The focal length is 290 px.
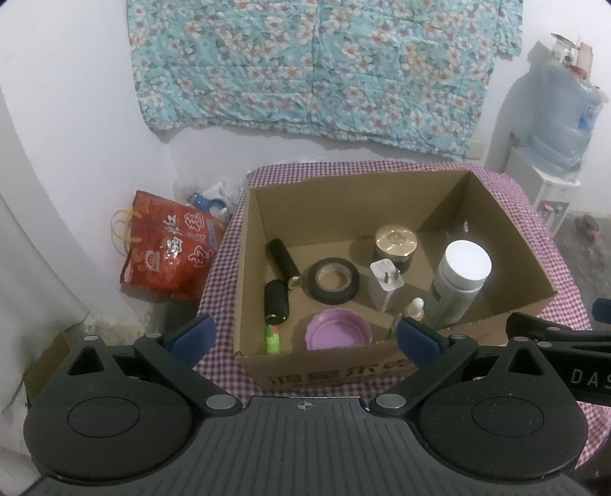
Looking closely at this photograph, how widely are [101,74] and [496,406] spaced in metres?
1.017

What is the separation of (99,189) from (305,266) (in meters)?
0.673

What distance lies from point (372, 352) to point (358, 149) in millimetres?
920

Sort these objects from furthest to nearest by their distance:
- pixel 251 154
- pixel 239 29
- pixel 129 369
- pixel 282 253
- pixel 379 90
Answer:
pixel 251 154 → pixel 379 90 → pixel 239 29 → pixel 282 253 → pixel 129 369

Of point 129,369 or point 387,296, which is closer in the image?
point 129,369

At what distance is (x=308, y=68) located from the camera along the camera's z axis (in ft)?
2.565

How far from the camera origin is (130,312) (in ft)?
2.705

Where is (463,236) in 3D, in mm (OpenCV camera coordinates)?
(233, -18, 381)

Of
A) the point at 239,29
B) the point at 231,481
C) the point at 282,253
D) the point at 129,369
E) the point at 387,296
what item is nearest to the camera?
the point at 231,481

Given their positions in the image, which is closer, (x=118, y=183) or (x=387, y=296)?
(x=387, y=296)

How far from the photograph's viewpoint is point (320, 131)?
3.102 feet

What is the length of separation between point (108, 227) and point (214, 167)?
1.672ft

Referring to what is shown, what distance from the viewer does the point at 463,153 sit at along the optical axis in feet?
3.087

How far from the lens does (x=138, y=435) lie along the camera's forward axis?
0.043 metres

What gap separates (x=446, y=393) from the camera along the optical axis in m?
0.060

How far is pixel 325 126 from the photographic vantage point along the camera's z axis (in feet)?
3.049

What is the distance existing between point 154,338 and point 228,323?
259mm

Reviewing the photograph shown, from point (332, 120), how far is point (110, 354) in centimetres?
97.1

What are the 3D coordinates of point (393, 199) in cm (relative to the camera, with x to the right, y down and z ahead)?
(11.8, -6.6, 37.0)

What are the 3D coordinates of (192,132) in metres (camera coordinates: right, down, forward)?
(-0.430, -0.439, 0.974)

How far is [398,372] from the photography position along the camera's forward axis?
27.0 cm

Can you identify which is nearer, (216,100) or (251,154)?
(216,100)

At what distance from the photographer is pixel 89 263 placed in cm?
64.2
